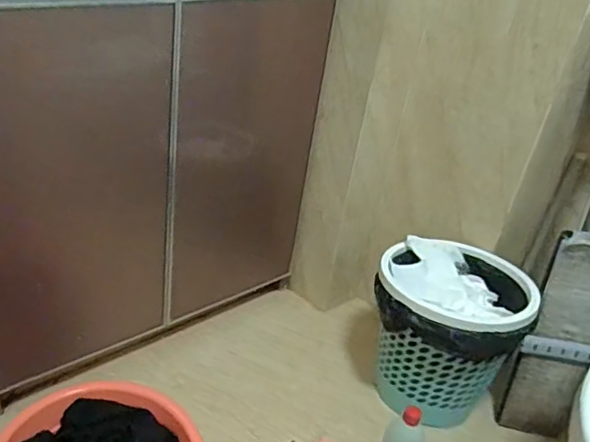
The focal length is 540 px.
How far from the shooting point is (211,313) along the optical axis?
4.279 ft

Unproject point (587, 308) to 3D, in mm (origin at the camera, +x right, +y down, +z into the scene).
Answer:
(485, 151, 1033)

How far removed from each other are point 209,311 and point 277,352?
20.3 cm

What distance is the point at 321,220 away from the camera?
133.5 cm

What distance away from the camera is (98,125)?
0.882 metres

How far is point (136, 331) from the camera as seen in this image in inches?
42.54

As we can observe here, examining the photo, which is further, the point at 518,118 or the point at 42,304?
the point at 518,118

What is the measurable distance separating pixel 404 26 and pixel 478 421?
77.7cm

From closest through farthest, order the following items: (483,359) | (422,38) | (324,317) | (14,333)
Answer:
(14,333) < (483,359) < (422,38) < (324,317)

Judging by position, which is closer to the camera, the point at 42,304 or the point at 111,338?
the point at 42,304

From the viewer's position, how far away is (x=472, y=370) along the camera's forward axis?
1.033 m

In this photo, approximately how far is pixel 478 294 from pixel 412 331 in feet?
0.479

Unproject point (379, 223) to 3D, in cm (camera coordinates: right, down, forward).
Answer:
(18.7, 0.8, 132.4)

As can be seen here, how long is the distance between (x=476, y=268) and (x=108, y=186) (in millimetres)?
739

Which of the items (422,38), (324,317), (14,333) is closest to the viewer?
(14,333)

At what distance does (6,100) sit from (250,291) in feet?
2.578

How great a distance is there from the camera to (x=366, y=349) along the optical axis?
1329 mm

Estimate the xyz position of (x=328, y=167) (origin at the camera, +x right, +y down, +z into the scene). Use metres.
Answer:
(0.068, -0.121, 1.274)

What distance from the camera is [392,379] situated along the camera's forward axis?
1107mm

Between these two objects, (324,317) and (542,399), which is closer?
(542,399)

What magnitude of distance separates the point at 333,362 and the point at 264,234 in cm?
33.3

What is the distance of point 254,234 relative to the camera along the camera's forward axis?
130.4cm

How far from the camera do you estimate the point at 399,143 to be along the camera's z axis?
1.229 m
